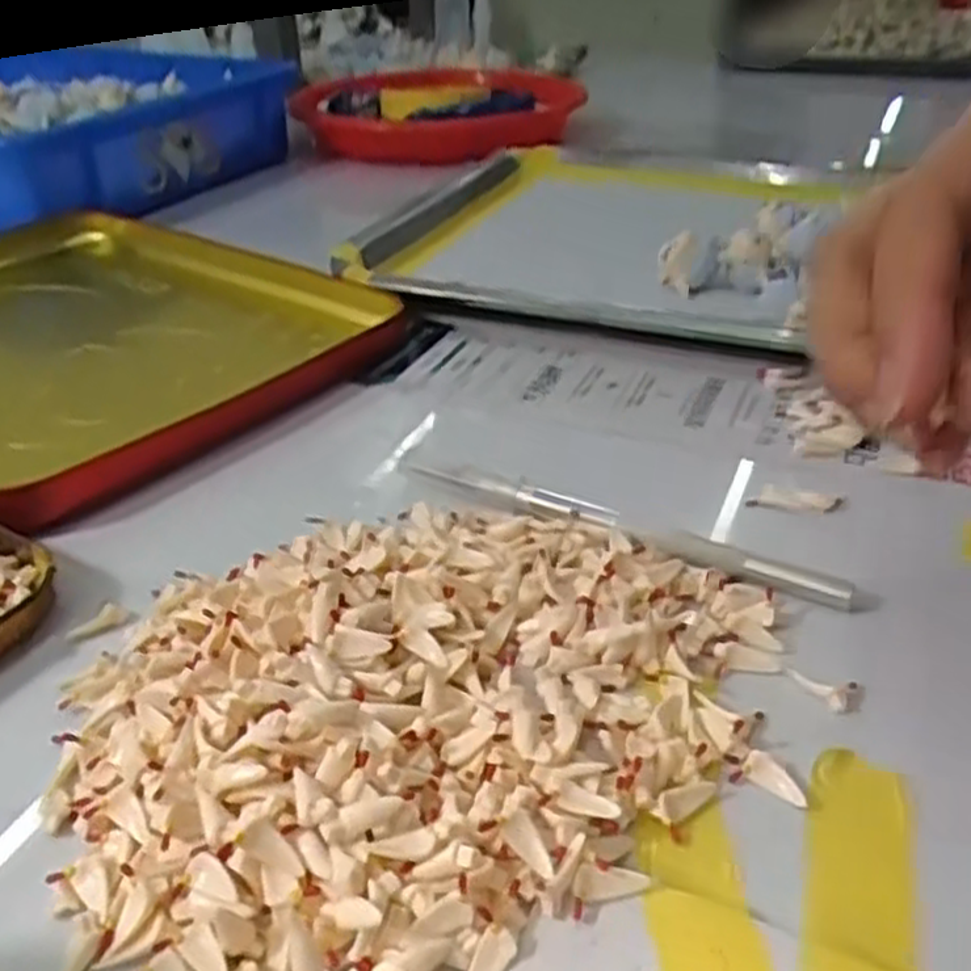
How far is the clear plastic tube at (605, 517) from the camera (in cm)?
28.7
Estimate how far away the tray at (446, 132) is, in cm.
74.8
